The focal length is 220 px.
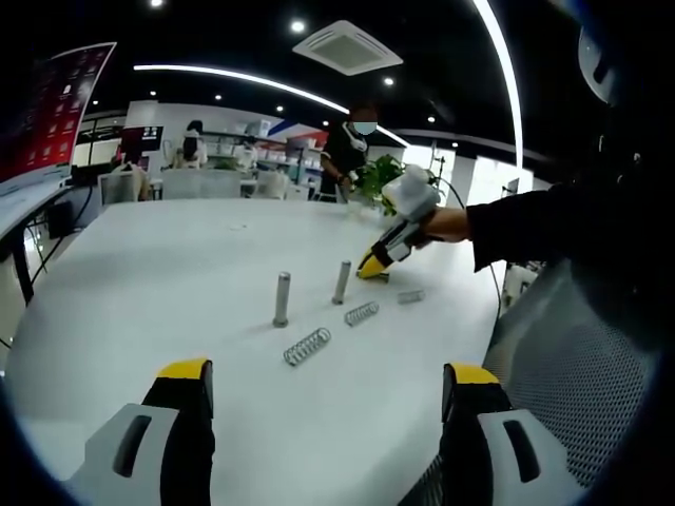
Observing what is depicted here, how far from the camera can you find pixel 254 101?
355.7cm

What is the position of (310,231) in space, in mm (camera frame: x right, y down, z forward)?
(-71, -89, 648)

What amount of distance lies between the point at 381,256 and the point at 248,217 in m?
0.503

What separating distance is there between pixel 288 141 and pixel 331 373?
4.734 meters

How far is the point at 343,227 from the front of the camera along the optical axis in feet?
2.591

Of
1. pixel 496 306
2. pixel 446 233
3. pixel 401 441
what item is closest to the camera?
pixel 401 441

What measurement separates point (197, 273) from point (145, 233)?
27.5 centimetres

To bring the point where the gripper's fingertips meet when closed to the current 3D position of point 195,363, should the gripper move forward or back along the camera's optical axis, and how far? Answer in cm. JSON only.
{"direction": "back", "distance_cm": 3.3}

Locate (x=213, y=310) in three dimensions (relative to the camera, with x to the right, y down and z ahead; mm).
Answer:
(-134, 54, 218)

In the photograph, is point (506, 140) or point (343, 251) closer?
point (343, 251)

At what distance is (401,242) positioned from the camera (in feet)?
1.077

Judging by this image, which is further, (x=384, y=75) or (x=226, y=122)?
(x=226, y=122)

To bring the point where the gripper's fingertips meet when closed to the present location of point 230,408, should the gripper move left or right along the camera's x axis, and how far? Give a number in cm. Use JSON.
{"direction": "left", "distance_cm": 7.7}

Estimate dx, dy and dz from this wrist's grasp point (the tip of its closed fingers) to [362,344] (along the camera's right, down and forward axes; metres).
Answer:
(0.025, 0.027, 0.105)

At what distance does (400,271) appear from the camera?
456 mm

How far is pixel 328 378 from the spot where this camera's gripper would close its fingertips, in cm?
6.7

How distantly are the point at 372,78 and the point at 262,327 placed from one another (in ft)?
13.237

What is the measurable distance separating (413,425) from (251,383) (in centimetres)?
13.1

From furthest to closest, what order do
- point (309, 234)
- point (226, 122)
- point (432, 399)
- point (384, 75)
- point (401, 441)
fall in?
point (226, 122)
point (384, 75)
point (309, 234)
point (432, 399)
point (401, 441)

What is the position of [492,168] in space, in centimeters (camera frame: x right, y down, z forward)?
(320.3, -191.1, 342.9)

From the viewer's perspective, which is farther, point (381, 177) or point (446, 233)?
point (381, 177)

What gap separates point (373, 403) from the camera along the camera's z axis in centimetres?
15.0

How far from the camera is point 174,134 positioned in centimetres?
294.8

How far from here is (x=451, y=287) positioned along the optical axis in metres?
0.426

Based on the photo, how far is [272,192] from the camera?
9.689 ft

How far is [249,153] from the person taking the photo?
3565 mm

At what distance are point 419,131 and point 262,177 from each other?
3612 mm
